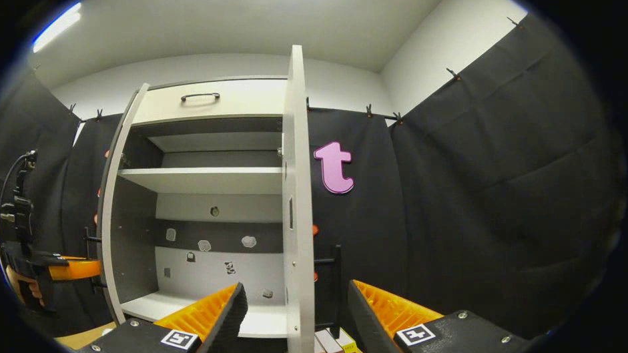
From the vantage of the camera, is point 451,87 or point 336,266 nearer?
point 336,266

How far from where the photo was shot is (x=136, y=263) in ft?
1.550

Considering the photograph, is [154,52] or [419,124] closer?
[419,124]

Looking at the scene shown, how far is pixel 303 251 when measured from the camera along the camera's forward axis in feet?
0.635

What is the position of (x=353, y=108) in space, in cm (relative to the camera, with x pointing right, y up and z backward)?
(48.3, 92.4, -243.0)

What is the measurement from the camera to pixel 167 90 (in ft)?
1.716

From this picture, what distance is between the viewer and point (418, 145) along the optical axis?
1179mm

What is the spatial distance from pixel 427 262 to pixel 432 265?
0.147 ft

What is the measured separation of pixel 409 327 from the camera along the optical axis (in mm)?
75

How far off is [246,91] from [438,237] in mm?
1084

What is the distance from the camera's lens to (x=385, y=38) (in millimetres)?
2232

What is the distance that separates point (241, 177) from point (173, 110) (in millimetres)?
317

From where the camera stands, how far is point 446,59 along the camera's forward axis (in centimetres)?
157.5

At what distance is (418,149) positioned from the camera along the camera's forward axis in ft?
3.842

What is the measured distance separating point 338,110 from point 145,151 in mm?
1208

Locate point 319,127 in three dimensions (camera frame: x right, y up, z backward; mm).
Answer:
(37, 351, -1314)

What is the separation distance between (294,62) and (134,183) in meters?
0.655

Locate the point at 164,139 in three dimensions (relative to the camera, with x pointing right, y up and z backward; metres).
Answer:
(-0.526, 0.160, -0.618)

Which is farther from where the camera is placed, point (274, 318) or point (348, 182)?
point (348, 182)

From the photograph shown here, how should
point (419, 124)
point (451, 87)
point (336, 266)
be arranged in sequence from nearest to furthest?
point (336, 266) < point (451, 87) < point (419, 124)

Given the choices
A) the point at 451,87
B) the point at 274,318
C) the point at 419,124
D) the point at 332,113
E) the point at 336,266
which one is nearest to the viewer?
the point at 336,266

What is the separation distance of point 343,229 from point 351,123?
2.598 feet

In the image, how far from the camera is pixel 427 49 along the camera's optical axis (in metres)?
1.837
